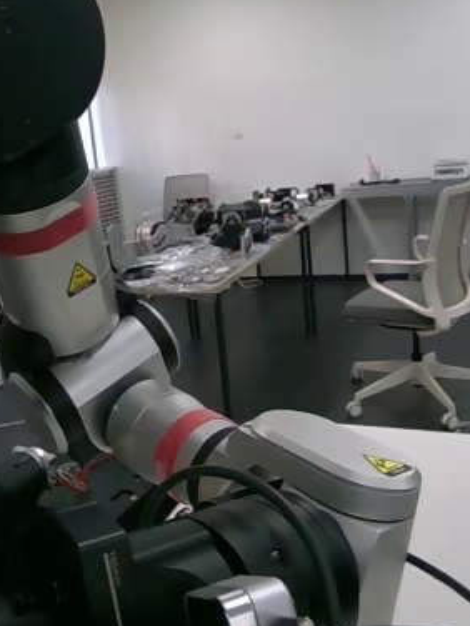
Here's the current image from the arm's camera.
which nearer the point at 319,72 vs the point at 294,332: point at 294,332
which nearer the point at 89,302 vs the point at 340,253: point at 89,302
which nearer the point at 174,290 vs the point at 229,25: point at 174,290
Euclidean the point at 89,302–the point at 174,290 (feet): 5.9
camera depth of the point at 425,0 (feet): 13.6
distance between the point at 319,72 and the point at 425,0 (feet): 2.6
the point at 229,25 ↔ the point at 340,253 distance (feet): 6.0
